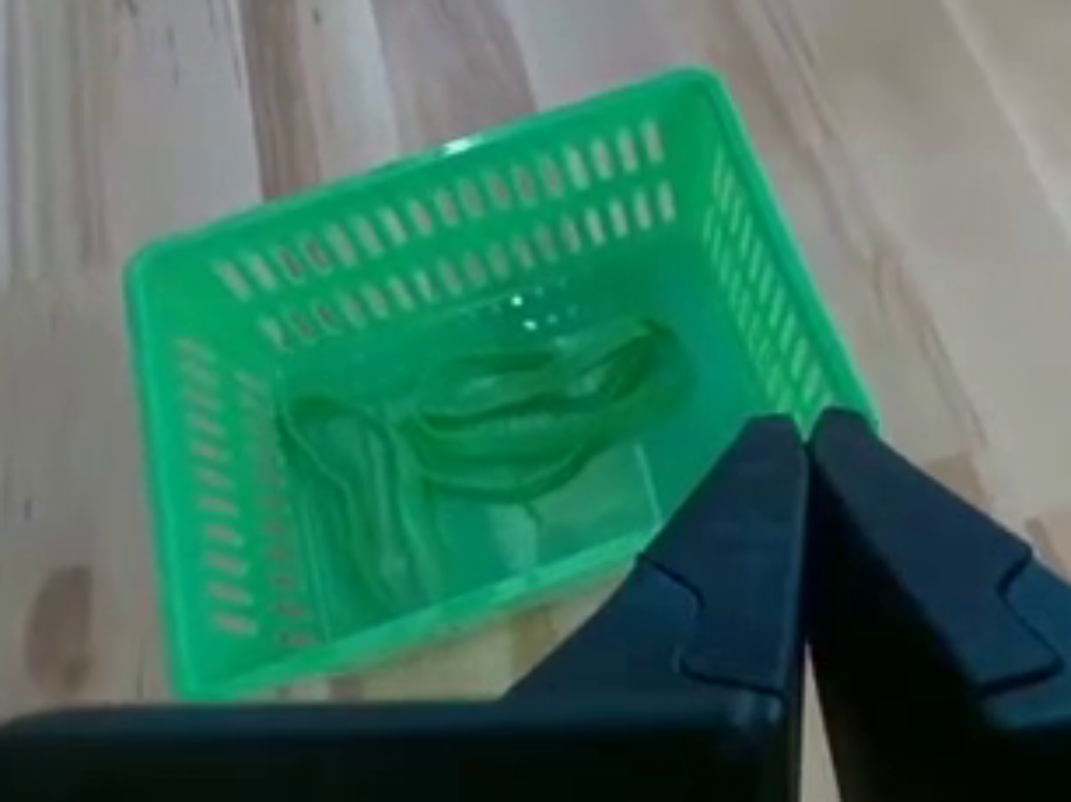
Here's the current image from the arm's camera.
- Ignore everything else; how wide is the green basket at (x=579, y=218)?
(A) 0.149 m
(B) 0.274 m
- A
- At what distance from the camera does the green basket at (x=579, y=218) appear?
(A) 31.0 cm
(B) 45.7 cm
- A
